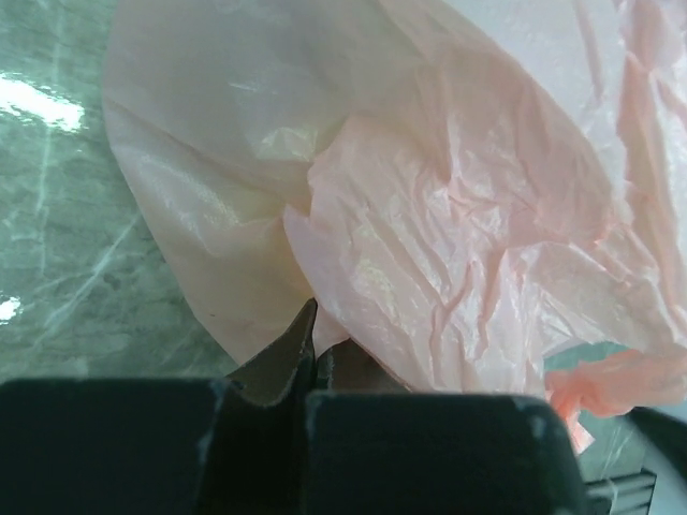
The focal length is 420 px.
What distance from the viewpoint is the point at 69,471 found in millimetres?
30

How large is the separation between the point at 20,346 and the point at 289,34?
0.604ft

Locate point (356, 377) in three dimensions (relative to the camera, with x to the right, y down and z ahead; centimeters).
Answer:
(0.3, 2.3, 8.2)

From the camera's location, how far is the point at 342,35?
0.683 ft

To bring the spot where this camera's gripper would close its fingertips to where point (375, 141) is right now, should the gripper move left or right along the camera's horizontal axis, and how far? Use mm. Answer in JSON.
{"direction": "right", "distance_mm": 23}

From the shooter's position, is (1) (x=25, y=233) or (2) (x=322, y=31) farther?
(2) (x=322, y=31)

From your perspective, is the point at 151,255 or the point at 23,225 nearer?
the point at 23,225

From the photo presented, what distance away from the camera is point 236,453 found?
1.71 inches

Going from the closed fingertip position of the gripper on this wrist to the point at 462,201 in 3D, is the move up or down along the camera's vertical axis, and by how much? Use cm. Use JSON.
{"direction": "up", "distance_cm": 4.7}

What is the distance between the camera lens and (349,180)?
0.201 metres

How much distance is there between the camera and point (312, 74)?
0.686 feet

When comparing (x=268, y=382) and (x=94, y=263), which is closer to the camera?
(x=268, y=382)

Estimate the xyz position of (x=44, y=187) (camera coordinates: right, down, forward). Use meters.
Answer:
(-0.124, -0.031, 0.174)

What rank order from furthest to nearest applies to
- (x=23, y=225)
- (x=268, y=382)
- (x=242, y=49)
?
(x=242, y=49)
(x=23, y=225)
(x=268, y=382)

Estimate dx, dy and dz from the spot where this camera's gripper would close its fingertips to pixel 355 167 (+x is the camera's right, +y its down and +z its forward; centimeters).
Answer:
(1.3, -6.3, 5.6)

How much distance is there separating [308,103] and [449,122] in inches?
2.89

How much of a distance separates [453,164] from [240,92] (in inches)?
4.33

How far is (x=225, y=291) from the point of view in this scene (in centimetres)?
21.1

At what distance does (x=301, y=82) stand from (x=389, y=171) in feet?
0.205

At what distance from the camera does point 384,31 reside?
8.36 inches

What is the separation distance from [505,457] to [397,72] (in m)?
0.220

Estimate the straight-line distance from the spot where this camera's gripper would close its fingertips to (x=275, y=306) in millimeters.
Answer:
70

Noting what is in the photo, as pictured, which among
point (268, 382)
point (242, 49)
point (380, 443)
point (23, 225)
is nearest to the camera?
point (380, 443)

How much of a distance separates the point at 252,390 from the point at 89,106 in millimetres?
166

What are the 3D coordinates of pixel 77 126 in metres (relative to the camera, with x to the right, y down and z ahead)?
(-0.113, -0.057, 0.177)

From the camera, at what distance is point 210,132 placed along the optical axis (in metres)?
0.195

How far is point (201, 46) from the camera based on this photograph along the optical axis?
0.613ft
